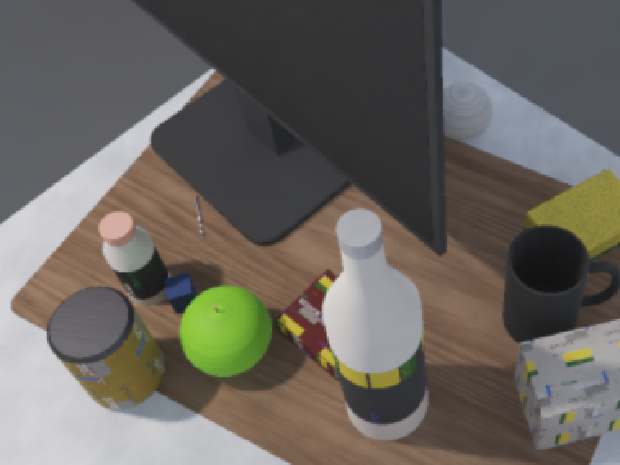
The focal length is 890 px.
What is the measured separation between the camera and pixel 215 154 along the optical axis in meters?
1.025

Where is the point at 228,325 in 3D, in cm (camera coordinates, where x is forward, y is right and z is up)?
(83.3, -7.2, -8.2)

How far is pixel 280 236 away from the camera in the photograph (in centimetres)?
95.7

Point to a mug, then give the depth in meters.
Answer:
(550, 270), 0.861 meters

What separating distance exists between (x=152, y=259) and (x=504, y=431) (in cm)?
37.0

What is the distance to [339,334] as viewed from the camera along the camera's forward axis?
680 mm

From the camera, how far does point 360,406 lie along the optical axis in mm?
777

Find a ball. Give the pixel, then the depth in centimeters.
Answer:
[465,110], 95.0 centimeters

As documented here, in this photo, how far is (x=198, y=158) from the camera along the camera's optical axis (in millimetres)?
1025

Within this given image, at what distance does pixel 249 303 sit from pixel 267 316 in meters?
0.024

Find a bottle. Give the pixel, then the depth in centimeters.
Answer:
(375, 334), 66.6 centimeters

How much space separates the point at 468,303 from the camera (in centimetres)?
89.3

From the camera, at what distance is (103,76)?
1.993 meters

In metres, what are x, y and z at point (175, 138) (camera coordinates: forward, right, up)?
(1.045, -0.151, 0.108)

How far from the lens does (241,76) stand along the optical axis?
907 millimetres

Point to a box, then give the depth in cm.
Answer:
[597,380], 74.6 cm
